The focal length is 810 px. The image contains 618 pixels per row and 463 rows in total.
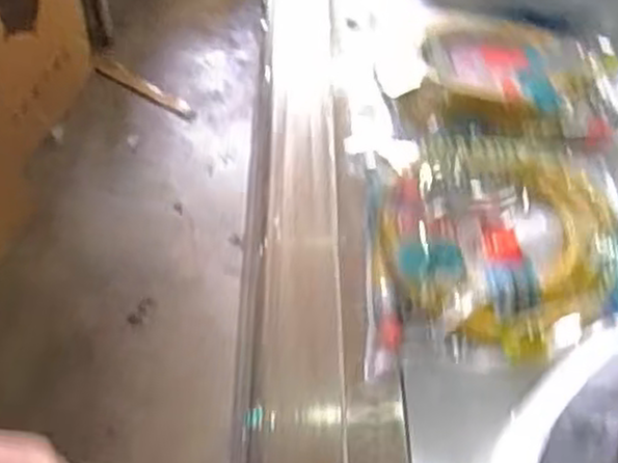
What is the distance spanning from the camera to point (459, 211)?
2.401ft

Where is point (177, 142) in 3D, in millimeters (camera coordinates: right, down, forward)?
(-347, -234, 2133)

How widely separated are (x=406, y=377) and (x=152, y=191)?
4.762 ft

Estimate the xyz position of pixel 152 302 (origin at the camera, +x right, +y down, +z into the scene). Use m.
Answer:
(-0.329, 0.149, 1.701)

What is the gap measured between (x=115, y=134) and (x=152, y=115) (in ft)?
0.37

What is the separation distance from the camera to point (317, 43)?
4.597 feet

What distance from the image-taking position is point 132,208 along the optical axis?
6.471ft

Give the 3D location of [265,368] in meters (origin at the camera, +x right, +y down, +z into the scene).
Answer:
(-0.067, 0.210, 1.238)

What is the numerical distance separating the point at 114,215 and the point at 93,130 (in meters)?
0.32

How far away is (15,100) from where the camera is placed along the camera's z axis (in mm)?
1912

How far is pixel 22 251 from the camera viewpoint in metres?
1.85

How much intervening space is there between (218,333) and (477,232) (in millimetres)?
986

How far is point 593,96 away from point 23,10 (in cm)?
143.1

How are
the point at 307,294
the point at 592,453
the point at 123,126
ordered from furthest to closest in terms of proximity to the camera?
the point at 123,126 > the point at 307,294 > the point at 592,453

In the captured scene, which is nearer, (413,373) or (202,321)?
(413,373)

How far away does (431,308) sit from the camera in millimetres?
669

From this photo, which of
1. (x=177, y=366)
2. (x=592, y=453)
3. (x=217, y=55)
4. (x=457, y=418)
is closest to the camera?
(x=592, y=453)

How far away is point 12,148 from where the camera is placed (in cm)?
191.2

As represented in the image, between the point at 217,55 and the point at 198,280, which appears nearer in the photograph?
the point at 198,280

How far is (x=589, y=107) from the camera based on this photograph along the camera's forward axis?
2.864 ft

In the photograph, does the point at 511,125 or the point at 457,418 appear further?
the point at 511,125

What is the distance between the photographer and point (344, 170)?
2.740ft

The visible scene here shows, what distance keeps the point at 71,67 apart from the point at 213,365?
1099 mm
